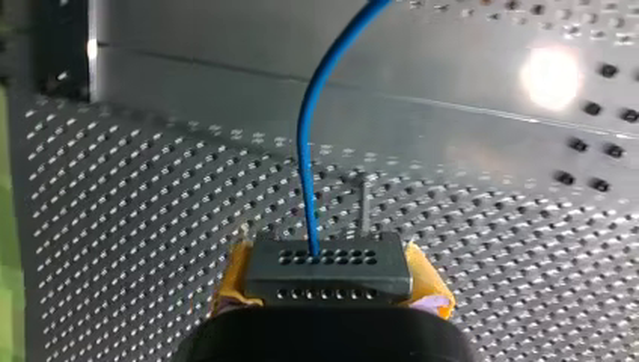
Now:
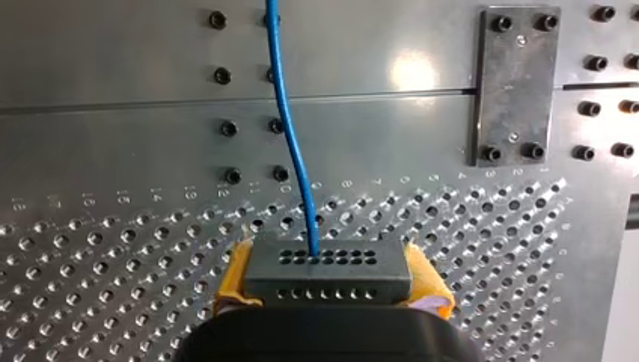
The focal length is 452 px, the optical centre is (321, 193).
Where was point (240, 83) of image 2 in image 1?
[601, 116]
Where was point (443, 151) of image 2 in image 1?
out of view
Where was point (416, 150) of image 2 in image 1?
out of view
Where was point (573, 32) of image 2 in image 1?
out of view
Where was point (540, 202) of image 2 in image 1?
out of view
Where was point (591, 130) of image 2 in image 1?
out of view
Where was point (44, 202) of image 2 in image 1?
[431, 167]
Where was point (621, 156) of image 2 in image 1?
out of view
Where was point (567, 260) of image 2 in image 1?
out of view
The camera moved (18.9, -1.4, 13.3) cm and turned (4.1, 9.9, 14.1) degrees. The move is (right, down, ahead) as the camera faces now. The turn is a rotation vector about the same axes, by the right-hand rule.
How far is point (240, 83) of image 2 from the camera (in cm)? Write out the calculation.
Match in image 1: (601, 116)
Lens distortion: small
With the camera's turn undone = (601, 116) rotated by (-4.1, -9.9, -14.1) degrees = (480, 103)
Shift in x = 480 - 240 = 240 px
Pixels from centre = 480 - 321 = 159 px
Depth = (focal length · move right - pixels from centre · move ahead) / shift = (452 · 18.9 - 159 · 13.3) / 240 = (8542.8 - 2114.7) / 240 = 6428.1 / 240 = 26.8 cm
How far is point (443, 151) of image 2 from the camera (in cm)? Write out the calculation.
Match in image 1: out of view, so can't triangulate
Estimated depth ≈ 30.3 cm
